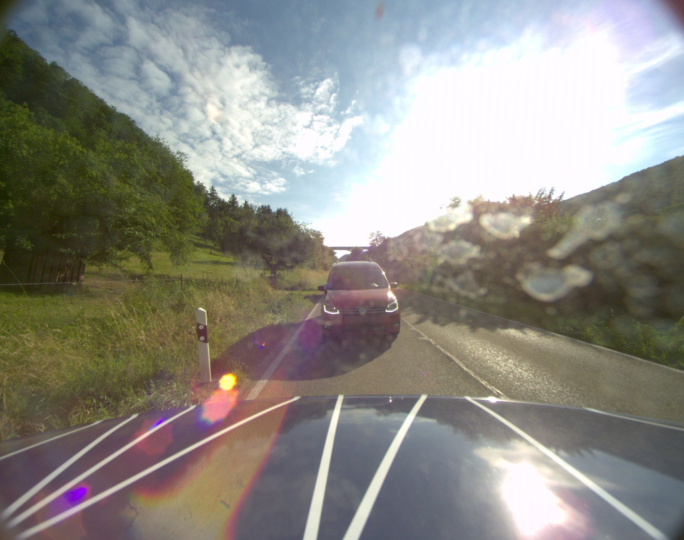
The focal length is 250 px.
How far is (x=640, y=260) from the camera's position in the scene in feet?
25.9

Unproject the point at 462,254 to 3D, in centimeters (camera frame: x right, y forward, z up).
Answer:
(902, 1840, 114)

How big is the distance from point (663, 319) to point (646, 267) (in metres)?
1.61

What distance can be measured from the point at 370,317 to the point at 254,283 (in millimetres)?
9351

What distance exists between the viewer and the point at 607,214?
10.2 metres

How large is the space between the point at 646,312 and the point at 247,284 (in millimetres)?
14612

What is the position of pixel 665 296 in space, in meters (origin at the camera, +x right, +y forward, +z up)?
(9.89, 7.53, -0.81)

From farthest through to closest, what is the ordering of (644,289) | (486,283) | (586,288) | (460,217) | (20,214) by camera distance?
(460,217) → (486,283) → (586,288) → (644,289) → (20,214)

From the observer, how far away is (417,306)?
34.8 feet

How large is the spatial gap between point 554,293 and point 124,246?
18.2m

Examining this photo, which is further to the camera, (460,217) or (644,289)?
(460,217)

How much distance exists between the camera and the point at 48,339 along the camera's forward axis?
3858 millimetres

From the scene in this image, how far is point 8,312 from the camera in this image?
549 centimetres

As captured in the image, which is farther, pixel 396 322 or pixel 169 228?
pixel 169 228

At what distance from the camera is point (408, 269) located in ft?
94.3

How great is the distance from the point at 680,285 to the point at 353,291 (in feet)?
30.4

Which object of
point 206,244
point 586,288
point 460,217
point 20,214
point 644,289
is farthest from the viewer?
point 206,244

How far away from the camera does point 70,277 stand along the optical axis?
28.3 ft

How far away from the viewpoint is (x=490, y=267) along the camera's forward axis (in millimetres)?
15421

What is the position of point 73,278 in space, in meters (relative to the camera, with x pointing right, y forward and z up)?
(-9.41, 8.62, -0.31)

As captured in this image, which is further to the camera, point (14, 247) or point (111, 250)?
point (111, 250)

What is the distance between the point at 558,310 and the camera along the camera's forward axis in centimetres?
1033

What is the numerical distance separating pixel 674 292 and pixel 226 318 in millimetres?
13027
